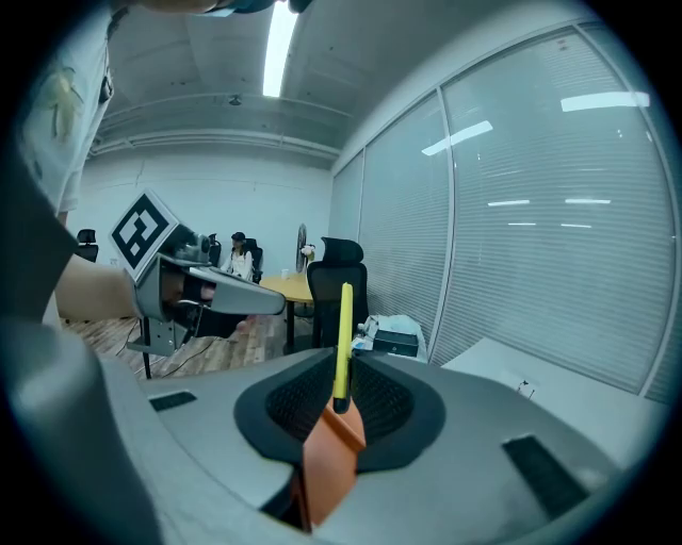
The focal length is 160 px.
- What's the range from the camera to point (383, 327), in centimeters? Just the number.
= 99.5
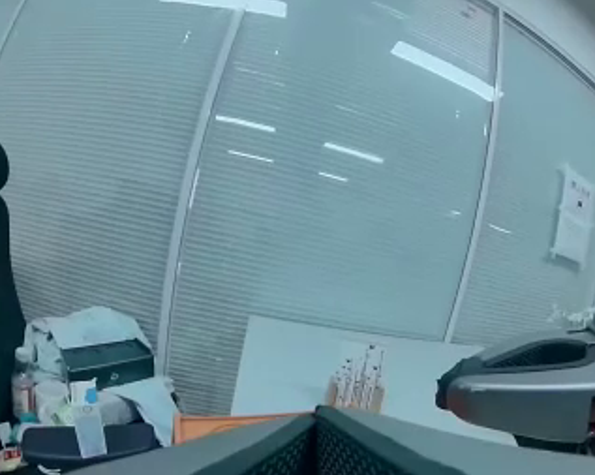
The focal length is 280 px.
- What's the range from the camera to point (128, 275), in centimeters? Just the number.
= 92.1
